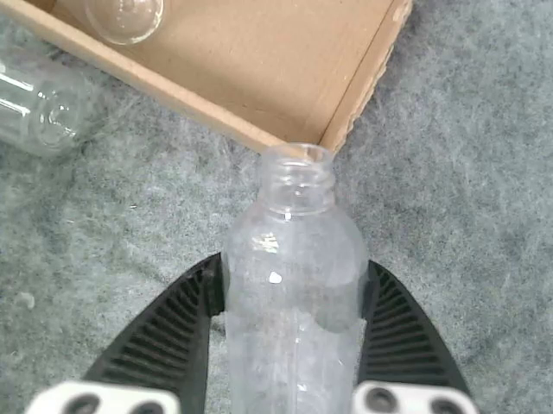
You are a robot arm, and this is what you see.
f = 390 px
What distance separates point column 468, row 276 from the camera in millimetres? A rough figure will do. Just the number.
213
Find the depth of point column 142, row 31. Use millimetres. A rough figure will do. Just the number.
202
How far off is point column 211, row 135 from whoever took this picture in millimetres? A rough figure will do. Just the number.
204
